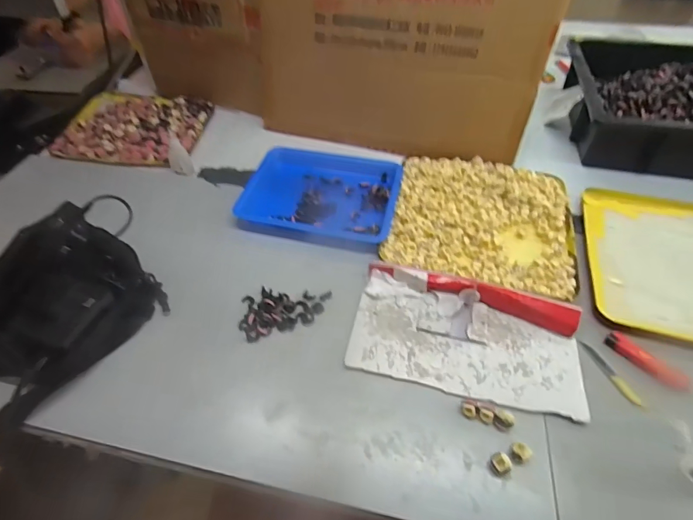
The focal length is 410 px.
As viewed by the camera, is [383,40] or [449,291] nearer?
[449,291]

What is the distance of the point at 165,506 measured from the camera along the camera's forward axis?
1.760 feet

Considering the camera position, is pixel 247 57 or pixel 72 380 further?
pixel 247 57

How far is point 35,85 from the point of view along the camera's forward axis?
983 mm

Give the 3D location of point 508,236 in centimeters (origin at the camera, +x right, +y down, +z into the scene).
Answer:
(21.8, -3.2, 56.5)

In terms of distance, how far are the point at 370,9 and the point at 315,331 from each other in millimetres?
450

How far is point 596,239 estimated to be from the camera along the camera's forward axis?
561 mm

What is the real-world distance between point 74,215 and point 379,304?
363 mm

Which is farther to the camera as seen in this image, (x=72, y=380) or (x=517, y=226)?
(x=517, y=226)

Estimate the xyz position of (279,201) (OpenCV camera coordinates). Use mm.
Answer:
(-98, -85, 587)

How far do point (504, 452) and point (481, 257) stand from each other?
0.236m

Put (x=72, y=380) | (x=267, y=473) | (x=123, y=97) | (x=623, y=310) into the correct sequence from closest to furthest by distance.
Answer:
(x=267, y=473) < (x=72, y=380) < (x=623, y=310) < (x=123, y=97)

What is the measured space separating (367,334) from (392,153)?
0.339 meters

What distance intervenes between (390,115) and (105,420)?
1.823 feet

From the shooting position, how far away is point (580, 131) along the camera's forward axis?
26.48 inches

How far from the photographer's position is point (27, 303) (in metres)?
0.411

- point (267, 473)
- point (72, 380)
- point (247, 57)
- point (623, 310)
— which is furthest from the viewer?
point (247, 57)

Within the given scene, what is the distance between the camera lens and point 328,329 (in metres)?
0.462

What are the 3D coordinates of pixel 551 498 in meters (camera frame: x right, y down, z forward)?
(0.175, 0.205, 0.361)

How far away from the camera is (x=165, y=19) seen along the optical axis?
658mm

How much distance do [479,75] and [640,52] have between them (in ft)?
1.204

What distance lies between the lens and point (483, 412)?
39.9cm

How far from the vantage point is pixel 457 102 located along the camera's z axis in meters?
0.619
